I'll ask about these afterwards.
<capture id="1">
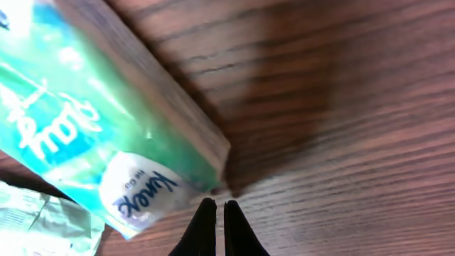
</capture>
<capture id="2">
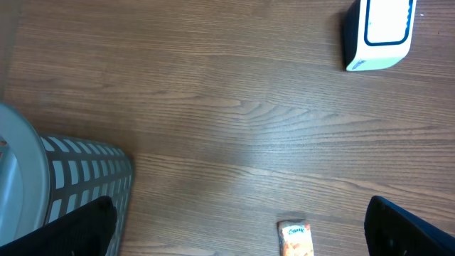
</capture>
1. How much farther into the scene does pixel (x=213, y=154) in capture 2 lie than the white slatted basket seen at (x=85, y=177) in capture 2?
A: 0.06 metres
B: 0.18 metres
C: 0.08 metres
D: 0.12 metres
B: 0.18 metres
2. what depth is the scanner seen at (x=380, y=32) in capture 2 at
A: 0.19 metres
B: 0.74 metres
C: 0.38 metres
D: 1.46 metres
C: 0.38 metres
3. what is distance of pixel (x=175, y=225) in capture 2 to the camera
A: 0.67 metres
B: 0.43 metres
B: 0.43 metres
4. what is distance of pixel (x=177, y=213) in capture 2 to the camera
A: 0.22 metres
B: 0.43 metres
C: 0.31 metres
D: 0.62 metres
B: 0.43 metres
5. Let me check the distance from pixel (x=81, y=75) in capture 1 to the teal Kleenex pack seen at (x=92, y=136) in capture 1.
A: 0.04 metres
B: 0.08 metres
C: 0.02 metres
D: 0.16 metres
C: 0.02 metres
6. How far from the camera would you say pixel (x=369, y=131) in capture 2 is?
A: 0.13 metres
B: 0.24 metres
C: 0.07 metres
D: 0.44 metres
D: 0.44 metres
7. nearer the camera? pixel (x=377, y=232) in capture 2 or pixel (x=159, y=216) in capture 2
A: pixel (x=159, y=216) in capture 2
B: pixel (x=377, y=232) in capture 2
B: pixel (x=377, y=232) in capture 2
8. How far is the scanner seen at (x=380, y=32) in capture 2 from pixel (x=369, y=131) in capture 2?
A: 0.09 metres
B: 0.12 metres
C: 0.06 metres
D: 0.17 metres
D: 0.17 metres
